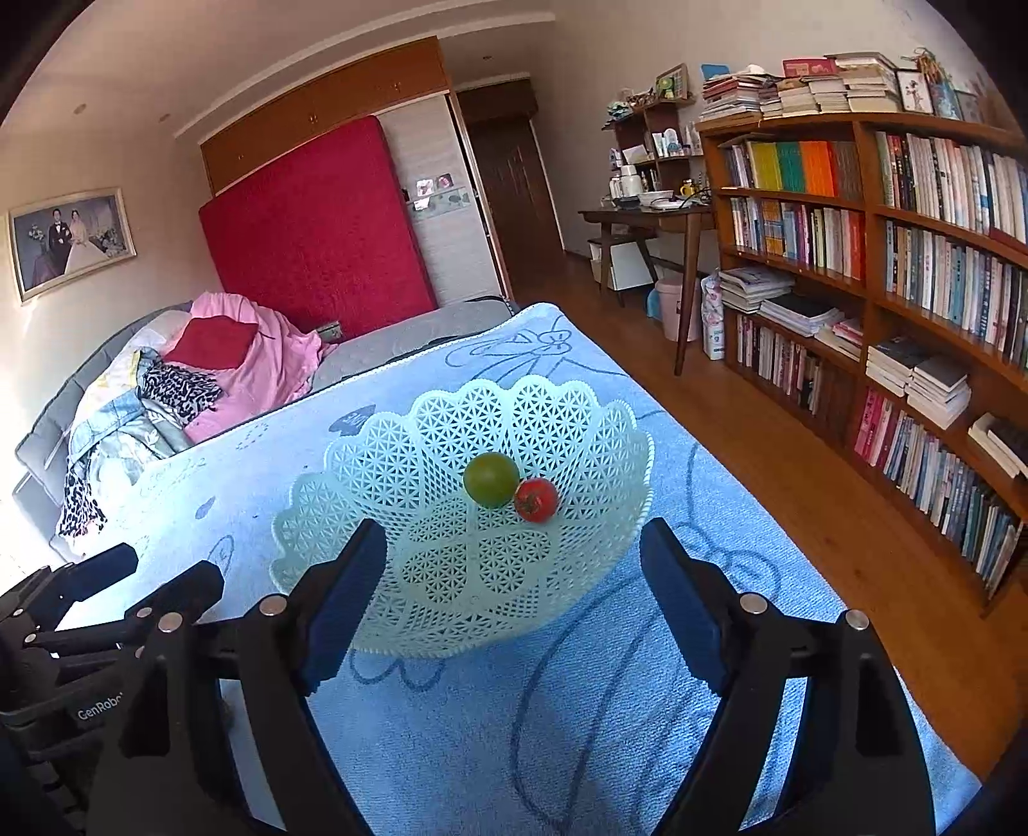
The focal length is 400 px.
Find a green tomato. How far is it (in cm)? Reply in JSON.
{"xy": [490, 477], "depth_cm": 24.5}
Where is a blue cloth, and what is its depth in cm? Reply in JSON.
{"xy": [569, 726], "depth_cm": 12.7}
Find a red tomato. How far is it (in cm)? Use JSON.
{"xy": [537, 498], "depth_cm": 22.4}
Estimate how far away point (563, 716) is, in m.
0.132
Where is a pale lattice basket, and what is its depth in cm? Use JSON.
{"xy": [473, 576], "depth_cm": 20.7}
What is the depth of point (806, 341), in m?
1.087
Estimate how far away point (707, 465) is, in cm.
23.8
